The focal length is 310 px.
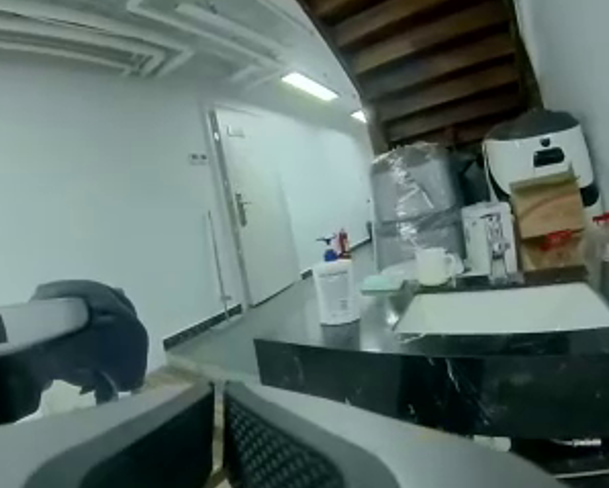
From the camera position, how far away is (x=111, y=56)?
1.83 m

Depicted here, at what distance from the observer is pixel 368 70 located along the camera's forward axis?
2.21 metres

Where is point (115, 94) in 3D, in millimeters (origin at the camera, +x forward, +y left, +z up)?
(1934, 1415, 1180)

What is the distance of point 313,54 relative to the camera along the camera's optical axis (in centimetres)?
331.2

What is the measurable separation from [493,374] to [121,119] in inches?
100.16

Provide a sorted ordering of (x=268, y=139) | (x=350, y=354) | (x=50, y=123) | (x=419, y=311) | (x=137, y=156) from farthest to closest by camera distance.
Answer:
(x=268, y=139)
(x=137, y=156)
(x=50, y=123)
(x=419, y=311)
(x=350, y=354)

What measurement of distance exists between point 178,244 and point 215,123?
1.31 m

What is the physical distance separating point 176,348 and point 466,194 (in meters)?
2.55

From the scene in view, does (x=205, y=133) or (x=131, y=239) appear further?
(x=205, y=133)

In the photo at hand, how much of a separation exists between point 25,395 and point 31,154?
203.7cm

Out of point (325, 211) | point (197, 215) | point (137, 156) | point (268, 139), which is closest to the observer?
point (137, 156)

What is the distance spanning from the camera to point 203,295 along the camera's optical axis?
2489mm

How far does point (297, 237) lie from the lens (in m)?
3.82

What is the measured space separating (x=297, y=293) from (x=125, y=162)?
2.23 meters

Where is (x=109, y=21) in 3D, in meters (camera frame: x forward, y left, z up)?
(1.423, 1.161, 1.447)

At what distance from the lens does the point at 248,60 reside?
2.71 meters

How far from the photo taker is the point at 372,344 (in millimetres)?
599

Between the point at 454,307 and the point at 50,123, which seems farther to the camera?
the point at 50,123

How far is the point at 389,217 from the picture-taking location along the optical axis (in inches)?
78.08

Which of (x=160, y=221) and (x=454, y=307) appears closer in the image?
(x=454, y=307)

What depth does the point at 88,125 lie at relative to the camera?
174.2 centimetres

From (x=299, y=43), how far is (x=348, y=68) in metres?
0.98

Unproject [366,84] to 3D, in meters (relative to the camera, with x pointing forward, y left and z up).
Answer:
(2.442, -0.562, 1.301)
